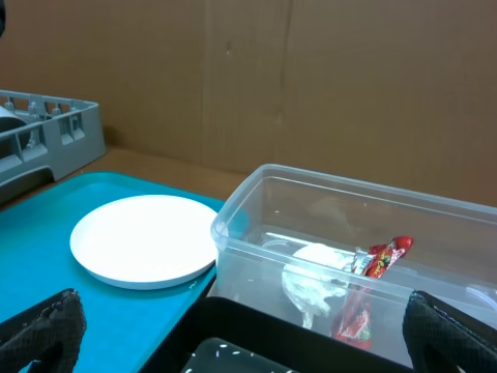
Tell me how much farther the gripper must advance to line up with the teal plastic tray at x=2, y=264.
~228 millimetres
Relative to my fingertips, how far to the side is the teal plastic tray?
270 millimetres left
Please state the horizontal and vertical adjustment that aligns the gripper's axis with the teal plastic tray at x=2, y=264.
270 millimetres left and 164 millimetres down
